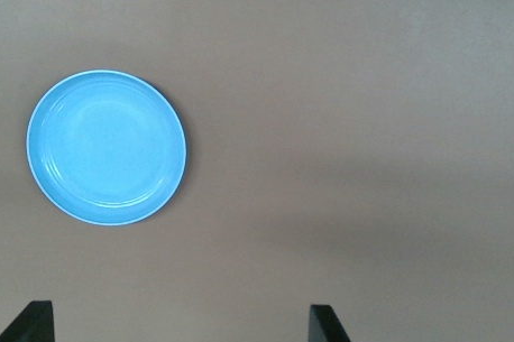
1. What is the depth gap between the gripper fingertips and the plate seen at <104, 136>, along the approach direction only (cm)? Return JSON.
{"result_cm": 39.3}
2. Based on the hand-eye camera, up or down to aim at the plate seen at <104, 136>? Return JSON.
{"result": "up"}
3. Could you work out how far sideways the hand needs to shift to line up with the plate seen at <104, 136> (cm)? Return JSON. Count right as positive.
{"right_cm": -12.3}
